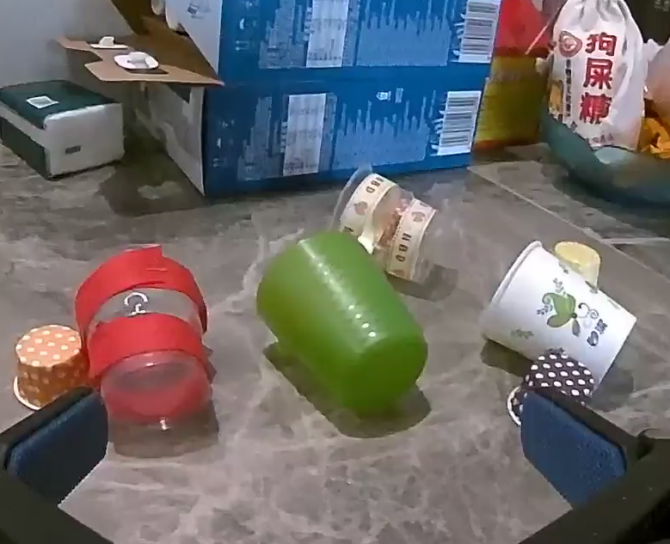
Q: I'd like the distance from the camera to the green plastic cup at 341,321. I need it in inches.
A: 12.4 in
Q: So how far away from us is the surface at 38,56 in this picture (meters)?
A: 0.622 m
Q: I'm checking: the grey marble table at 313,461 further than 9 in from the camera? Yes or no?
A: Yes
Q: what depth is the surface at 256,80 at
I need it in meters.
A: 0.502 m
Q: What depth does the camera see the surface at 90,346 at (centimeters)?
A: 29.2 cm
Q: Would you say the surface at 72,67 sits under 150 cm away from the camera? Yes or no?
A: Yes
